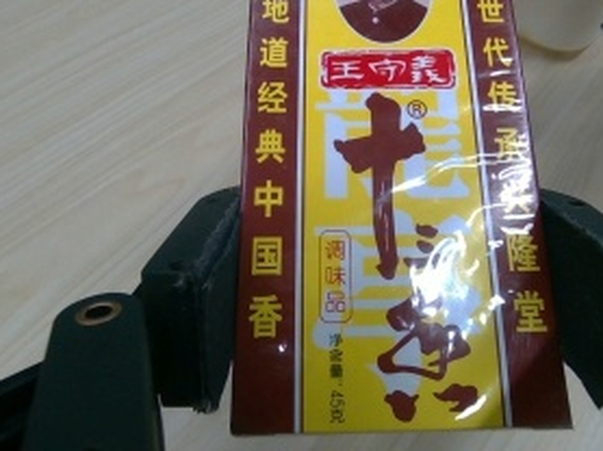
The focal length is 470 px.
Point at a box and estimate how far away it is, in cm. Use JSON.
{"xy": [395, 339], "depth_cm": 7.7}
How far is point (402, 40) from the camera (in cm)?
9.4
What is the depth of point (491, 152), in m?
0.09
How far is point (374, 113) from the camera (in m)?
0.09
